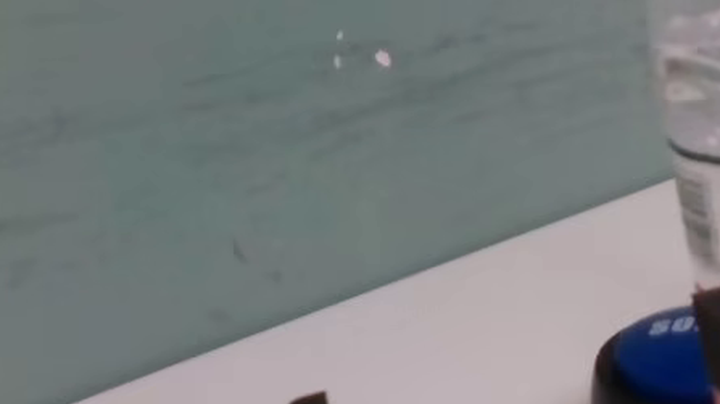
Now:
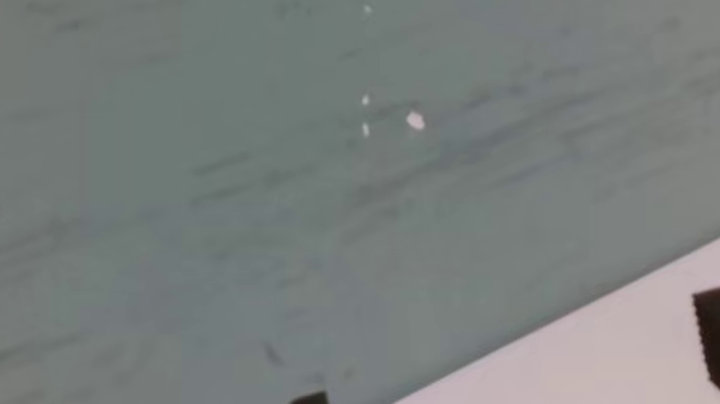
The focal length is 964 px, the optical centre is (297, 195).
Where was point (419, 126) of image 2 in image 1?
[386, 63]
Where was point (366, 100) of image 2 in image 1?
[340, 36]
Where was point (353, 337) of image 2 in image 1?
[307, 243]
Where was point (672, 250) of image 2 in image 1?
[599, 196]
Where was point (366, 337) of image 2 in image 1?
[319, 244]
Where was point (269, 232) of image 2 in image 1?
[242, 144]
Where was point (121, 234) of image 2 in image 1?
[112, 132]
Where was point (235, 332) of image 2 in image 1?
[205, 228]
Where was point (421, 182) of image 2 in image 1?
[380, 114]
